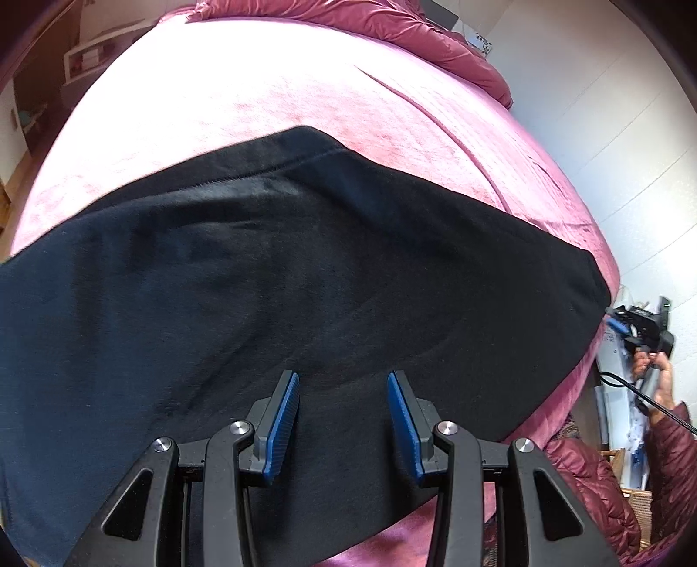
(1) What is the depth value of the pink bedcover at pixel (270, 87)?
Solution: about 23.9 cm
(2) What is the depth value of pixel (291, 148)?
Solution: about 17.1 cm
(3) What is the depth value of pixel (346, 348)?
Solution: about 14.4 cm
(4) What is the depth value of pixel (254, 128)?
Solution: about 20.1 cm
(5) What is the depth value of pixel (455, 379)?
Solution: about 15.5 cm
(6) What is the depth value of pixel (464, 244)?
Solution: about 19.3 cm
